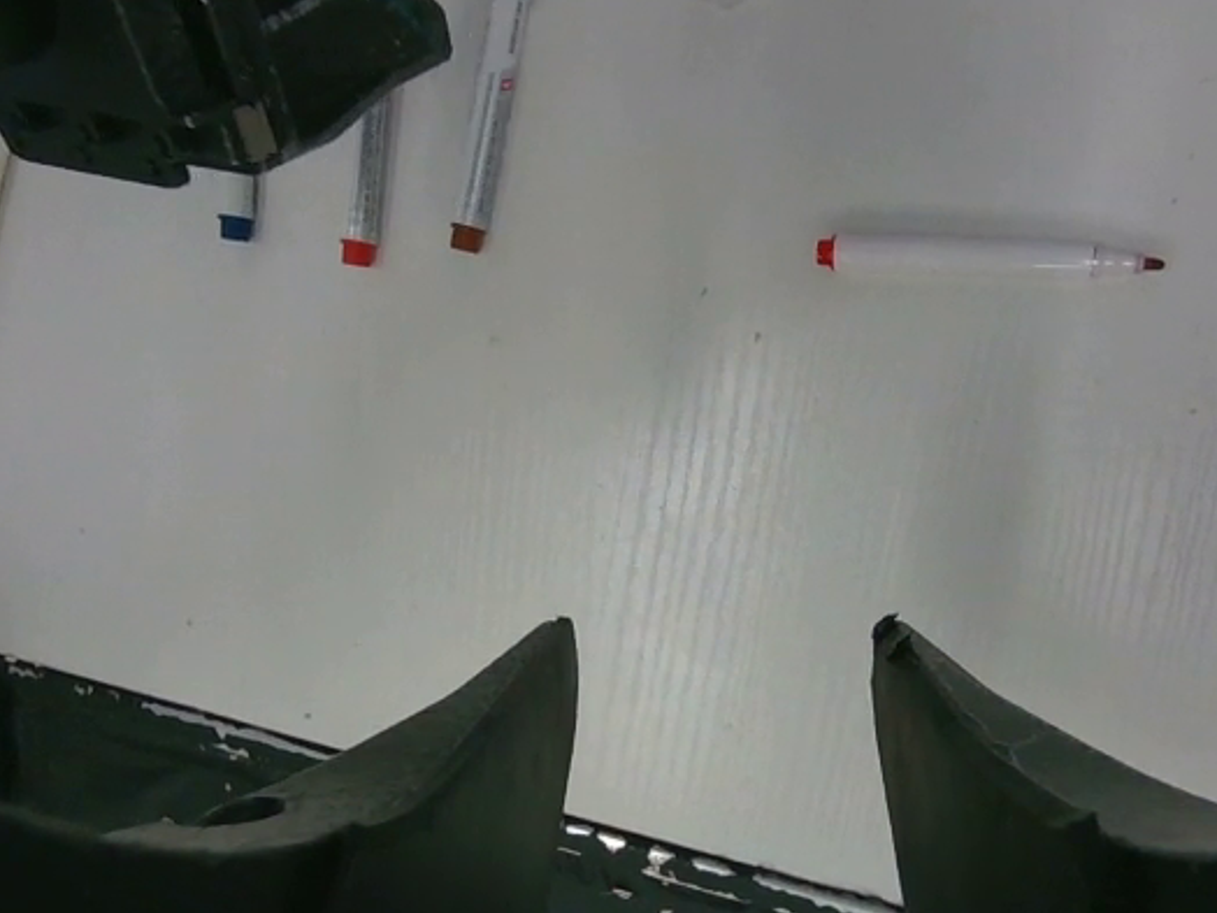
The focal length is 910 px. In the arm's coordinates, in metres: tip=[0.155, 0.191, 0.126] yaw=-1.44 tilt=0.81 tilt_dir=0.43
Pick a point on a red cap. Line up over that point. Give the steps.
Red cap: at (358, 254)
Where the gripper would land: (848, 540)
Error right in the image ≈ -0.155 m
Error up in the image ≈ 0.086 m
Image right, in the arm's axes = (cos(yaw), sin(yaw)) = (cos(-1.44), sin(-1.44)) = (0.130, -0.991)
Image up, in the arm's axes = (-sin(yaw), cos(yaw)) = (0.991, 0.130)
Move = error right · image right + error up · image up = -0.155 · (0.130, -0.991) + 0.086 · (0.991, 0.130) = (0.065, 0.165) m
New position = tip + move = (0.155, 0.191) + (0.065, 0.165) = (0.220, 0.356) m
Length of the move = √(0.065² + 0.165²) = 0.177 m
Lined up before the move (within 0.02 m)? 0.177 ≥ 0.02, so no
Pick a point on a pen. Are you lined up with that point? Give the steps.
Pen: at (855, 254)
Where the gripper would land: (848, 540)
Error right in the image ≈ 0.002 m
Error up in the image ≈ 0.078 m
Image right, in the arm's axes = (cos(yaw), sin(yaw)) = (cos(-1.44), sin(-1.44)) = (0.130, -0.991)
Image up, in the arm's axes = (-sin(yaw), cos(yaw)) = (0.991, 0.130)
Move = error right · image right + error up · image up = 0.002 · (0.130, -0.991) + 0.078 · (0.991, 0.130) = (0.078, 0.008) m
New position = tip + move = (0.155, 0.191) + (0.078, 0.008) = (0.233, 0.199) m
Length of the move = √(0.078² + 0.008²) = 0.078 m
Lined up (within 0.02 m)? 0.078 ≥ 0.02, so no
